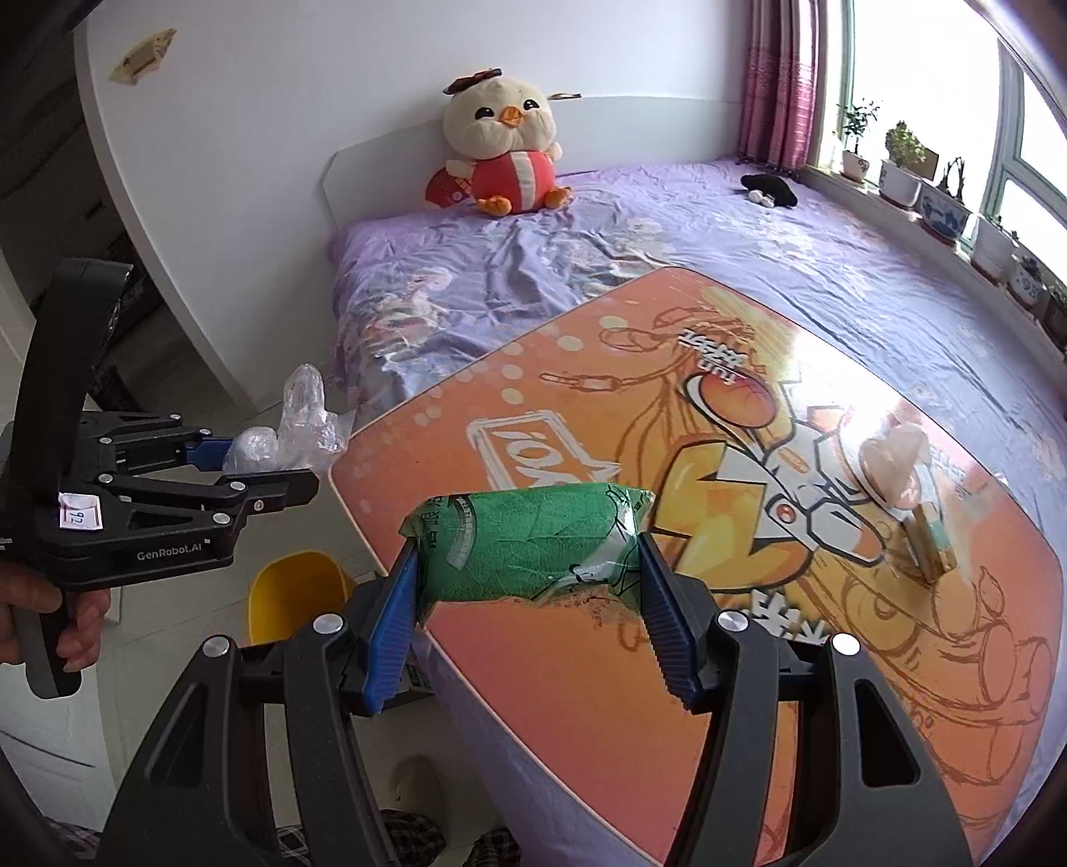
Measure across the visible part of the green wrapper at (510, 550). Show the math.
Actual size: about 5.8 cm
Edge pixels: (420, 554), (635, 546)
Size in pixels = sqrt((635 - 420)^2 + (554 - 546)^2) = 215 px
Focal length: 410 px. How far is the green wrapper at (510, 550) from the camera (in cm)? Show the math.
Distance from the camera = focal length * actual size / size in pixels = 410 * 5.8 / 215 = 11.1 cm
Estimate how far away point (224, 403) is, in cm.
146.6
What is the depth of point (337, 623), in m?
0.07
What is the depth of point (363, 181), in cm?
98.8
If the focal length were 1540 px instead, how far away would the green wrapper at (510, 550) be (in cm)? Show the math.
Distance from the camera = focal length * actual size / size in pixels = 1540 * 5.8 / 215 = 41.5 cm
